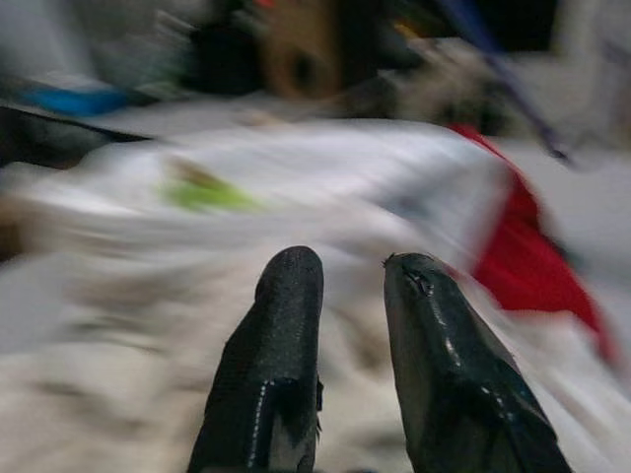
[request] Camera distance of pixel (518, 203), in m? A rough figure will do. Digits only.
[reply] 0.36
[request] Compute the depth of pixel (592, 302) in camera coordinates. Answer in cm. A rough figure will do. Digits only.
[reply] 31
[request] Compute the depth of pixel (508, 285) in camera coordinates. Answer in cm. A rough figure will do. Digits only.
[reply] 33
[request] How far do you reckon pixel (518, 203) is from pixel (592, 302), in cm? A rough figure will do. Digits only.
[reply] 10
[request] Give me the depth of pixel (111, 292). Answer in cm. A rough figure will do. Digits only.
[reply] 25
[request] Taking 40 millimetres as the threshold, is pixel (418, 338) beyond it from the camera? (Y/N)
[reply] Y
